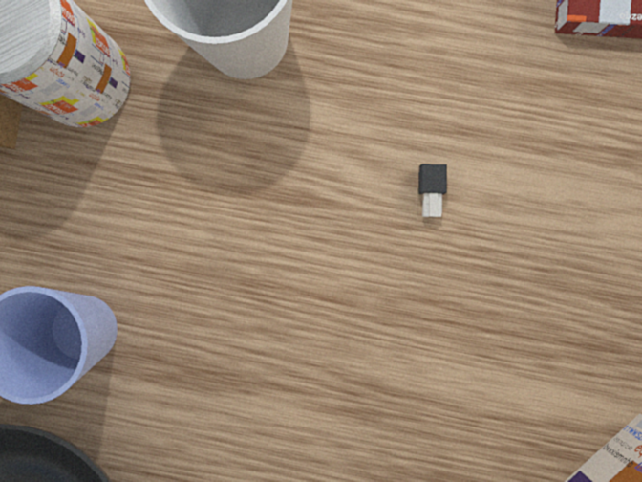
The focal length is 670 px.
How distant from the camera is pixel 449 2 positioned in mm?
449

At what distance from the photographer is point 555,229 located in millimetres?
444

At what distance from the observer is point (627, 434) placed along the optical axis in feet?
1.410

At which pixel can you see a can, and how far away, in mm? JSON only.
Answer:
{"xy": [36, 55], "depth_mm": 330}

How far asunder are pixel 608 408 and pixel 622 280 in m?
0.084

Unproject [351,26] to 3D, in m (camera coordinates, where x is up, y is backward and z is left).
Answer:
(0.144, -0.450, -0.020)

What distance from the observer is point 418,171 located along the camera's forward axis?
0.443 m

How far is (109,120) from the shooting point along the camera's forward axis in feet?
1.481

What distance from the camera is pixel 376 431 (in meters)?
0.443

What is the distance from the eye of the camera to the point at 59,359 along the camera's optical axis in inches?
17.09

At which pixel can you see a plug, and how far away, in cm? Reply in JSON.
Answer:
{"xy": [432, 187], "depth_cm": 43.2}

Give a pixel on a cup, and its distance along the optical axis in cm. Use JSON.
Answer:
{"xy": [40, 341], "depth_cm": 42.9}

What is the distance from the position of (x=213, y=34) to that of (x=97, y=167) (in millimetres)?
119

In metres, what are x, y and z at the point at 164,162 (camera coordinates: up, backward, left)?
(0.053, -0.450, 0.106)

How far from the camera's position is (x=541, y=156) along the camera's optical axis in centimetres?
44.5
